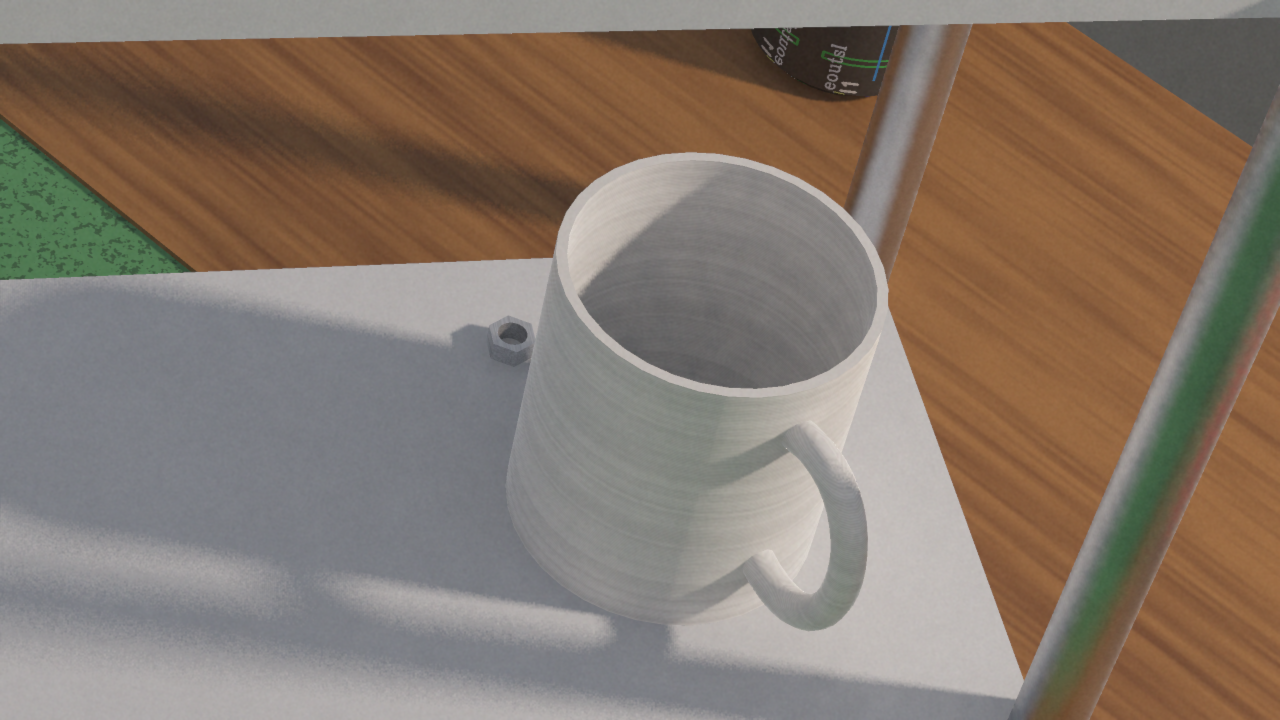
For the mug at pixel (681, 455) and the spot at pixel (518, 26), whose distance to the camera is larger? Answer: the mug at pixel (681, 455)
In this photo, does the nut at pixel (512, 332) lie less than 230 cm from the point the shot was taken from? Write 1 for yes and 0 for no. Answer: 1
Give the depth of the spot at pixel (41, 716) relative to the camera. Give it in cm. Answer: about 83.1 cm
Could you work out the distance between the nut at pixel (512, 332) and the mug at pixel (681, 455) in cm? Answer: about 12.7 cm
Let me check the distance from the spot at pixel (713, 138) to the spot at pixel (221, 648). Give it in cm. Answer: about 27.7 cm
